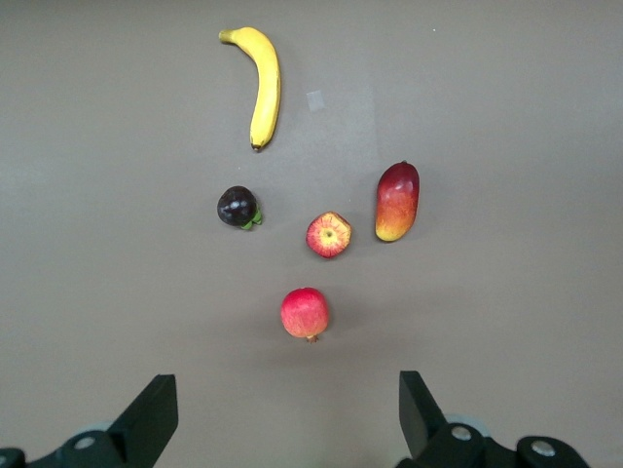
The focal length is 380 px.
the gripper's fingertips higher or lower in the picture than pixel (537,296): lower
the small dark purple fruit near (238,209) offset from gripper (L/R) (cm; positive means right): -10.4
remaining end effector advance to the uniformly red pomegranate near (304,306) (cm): 40.3
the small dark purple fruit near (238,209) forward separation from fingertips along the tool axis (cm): 41.3
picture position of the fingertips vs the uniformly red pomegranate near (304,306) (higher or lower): lower
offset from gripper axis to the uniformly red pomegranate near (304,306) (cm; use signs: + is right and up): [-0.6, -7.7]
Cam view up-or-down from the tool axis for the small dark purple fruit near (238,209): up
